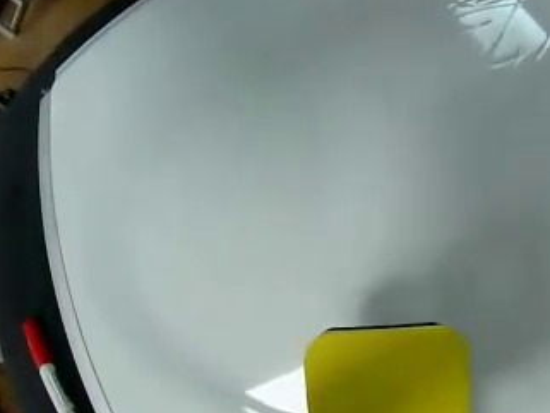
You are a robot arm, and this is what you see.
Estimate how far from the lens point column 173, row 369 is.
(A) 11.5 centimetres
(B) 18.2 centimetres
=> B
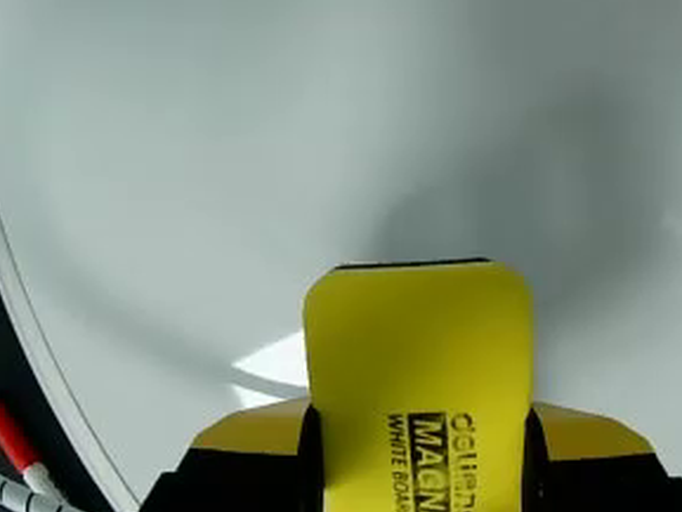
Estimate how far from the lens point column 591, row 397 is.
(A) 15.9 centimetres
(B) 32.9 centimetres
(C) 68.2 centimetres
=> A
